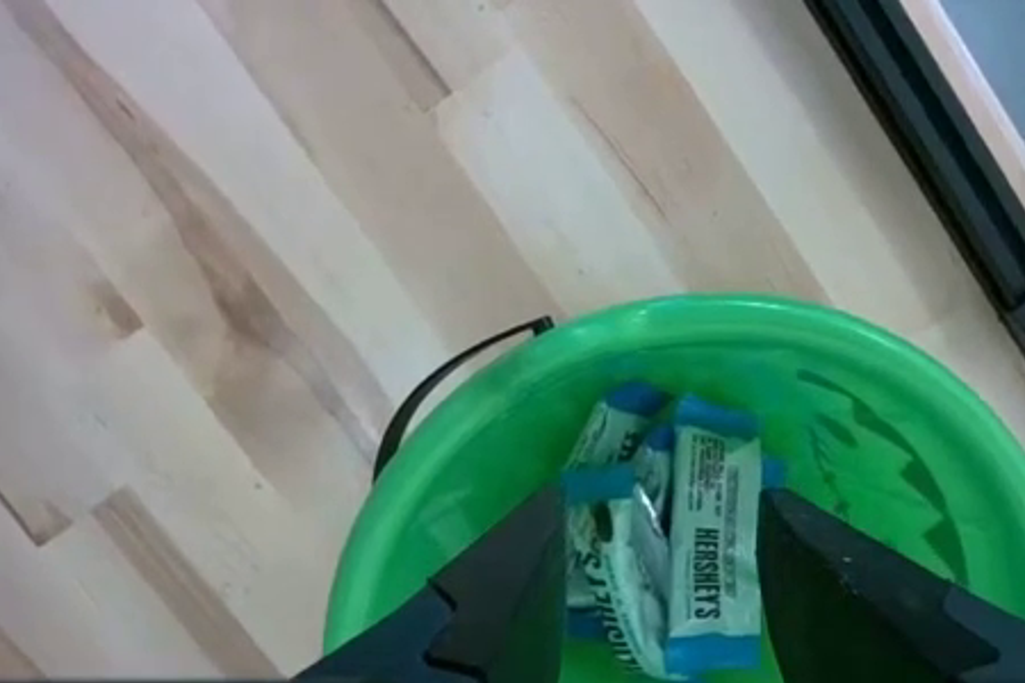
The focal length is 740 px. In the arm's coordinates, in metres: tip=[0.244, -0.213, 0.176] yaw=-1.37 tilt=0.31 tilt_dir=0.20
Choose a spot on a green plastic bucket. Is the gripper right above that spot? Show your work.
Green plastic bucket: at (905, 458)
Going straight down, the gripper lands at: (639, 434)
Offset right in the image ≈ 0.066 m
Offset up in the image ≈ 0.001 m
Image right, in the arm's axes = (cos(yaw), sin(yaw)) = (cos(-1.37), sin(-1.37)) = (0.199, -0.980)
Image up, in the arm's axes = (-sin(yaw), cos(yaw)) = (0.980, 0.199)
Move = offset right · image right + offset up · image up = 0.066 · (0.199, -0.980) + 0.001 · (0.980, 0.199) = (0.014, -0.064) m
Goal = tip + move = (0.244, -0.213) + (0.014, -0.064) = (0.258, -0.277) m
Length of the move = √(0.014² + (-0.064)²) = 0.066 m
Lined up (within 0.02 m)? 0.066 ≥ 0.02, so no
